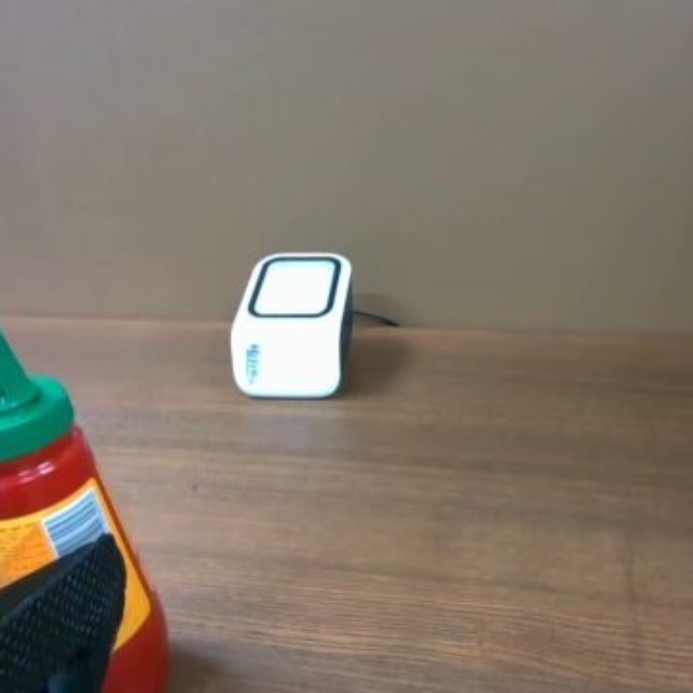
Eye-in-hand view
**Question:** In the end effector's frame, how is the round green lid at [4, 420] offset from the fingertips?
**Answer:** 141 millimetres left, 38 millimetres down and 104 millimetres forward

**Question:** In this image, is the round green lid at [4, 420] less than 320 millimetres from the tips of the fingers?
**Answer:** yes

